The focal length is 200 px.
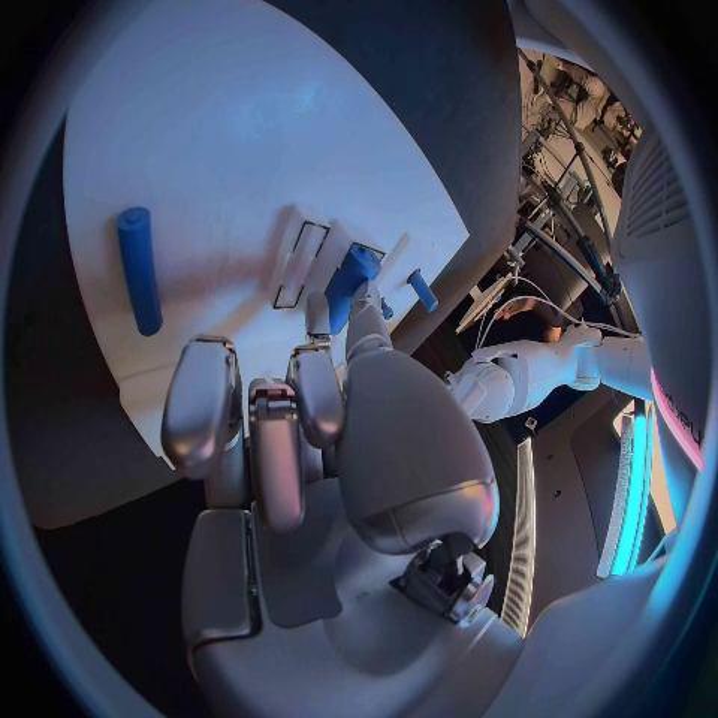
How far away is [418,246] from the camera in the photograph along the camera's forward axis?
0.671 feet

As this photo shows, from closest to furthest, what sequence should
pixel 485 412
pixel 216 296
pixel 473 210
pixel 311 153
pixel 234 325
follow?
pixel 311 153 → pixel 216 296 → pixel 234 325 → pixel 473 210 → pixel 485 412

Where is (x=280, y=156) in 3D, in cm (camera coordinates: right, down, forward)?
(-3.4, -7.6, 7.3)

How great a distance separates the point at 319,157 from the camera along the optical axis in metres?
0.09

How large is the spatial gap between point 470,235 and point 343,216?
26.3cm

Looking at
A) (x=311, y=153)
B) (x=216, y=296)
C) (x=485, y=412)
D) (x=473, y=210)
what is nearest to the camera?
(x=311, y=153)

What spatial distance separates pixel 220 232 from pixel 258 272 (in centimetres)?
3.5

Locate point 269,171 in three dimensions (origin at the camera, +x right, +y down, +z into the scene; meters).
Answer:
(-0.039, -0.071, 0.076)

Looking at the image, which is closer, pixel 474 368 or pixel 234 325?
pixel 234 325

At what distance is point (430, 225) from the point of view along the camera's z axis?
18.8 centimetres

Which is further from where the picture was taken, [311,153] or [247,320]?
[247,320]

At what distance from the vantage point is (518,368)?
0.28 m

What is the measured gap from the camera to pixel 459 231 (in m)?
0.24

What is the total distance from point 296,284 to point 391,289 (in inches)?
5.31

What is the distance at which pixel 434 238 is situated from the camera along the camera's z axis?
214mm

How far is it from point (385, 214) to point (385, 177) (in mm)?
28

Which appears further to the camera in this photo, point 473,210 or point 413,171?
point 473,210

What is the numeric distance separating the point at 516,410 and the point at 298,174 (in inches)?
16.28

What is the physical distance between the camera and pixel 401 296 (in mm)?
269

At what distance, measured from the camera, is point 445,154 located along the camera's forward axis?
0.412ft

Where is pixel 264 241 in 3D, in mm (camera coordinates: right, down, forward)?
(-51, -53, 102)

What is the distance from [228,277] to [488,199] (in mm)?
330

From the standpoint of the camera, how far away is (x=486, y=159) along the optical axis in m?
0.15
